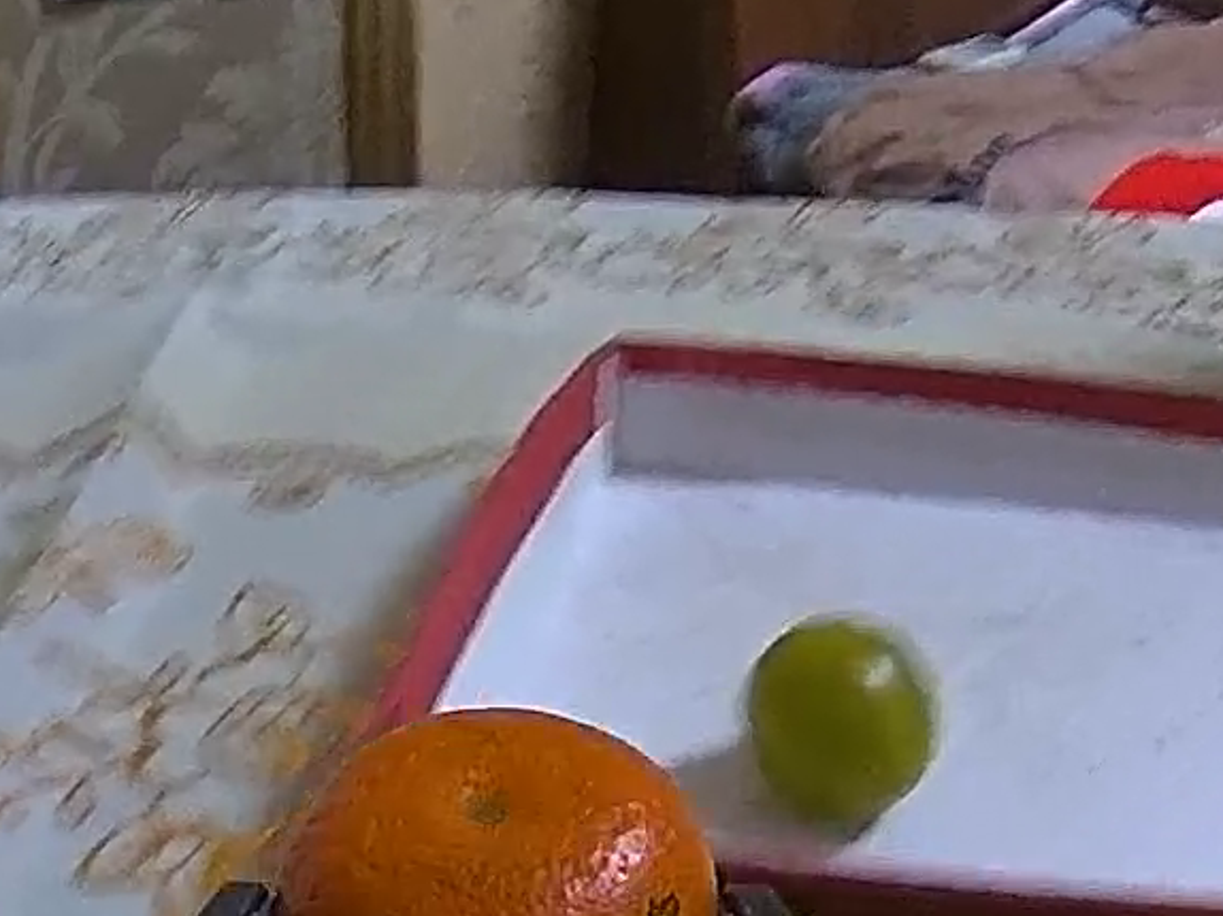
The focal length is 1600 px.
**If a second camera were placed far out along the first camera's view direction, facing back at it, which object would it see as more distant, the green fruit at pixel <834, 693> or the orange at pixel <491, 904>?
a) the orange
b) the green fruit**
a)

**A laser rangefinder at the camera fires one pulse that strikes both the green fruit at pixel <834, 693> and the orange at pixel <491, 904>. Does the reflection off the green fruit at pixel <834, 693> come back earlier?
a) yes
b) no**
b)

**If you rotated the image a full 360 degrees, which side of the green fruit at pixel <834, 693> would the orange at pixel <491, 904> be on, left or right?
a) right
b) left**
b)

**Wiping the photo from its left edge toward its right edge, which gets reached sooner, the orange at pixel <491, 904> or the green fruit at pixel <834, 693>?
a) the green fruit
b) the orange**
b)

